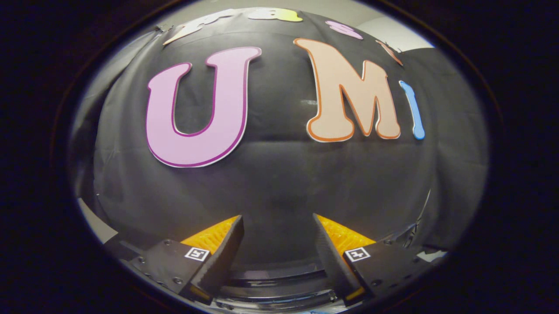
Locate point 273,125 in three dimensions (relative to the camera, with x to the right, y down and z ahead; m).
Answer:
(-0.017, -0.080, 0.261)

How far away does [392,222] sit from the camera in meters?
0.360

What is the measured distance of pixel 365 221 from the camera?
33.3 cm

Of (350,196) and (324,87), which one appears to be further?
(350,196)

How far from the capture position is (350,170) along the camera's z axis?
0.298 m

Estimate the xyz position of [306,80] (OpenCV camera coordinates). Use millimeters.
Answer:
(52, -200, 254)

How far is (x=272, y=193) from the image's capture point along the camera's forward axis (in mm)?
282

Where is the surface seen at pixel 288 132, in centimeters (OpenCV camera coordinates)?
(1.3, -6.6, 26.6)

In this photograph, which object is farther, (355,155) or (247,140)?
(355,155)

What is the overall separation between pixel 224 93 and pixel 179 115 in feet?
0.373

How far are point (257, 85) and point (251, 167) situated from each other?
0.188 metres

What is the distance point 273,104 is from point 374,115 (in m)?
0.254

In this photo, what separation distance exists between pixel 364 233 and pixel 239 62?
24.82 inches

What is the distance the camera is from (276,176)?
277 mm

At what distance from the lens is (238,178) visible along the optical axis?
0.880 ft

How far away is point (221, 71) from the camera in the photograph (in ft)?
0.740

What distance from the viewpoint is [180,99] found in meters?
0.226

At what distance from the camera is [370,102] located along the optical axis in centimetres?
28.0

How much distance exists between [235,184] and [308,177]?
148 millimetres

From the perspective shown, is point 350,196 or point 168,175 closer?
point 168,175

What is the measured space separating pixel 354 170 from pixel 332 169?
6.1cm
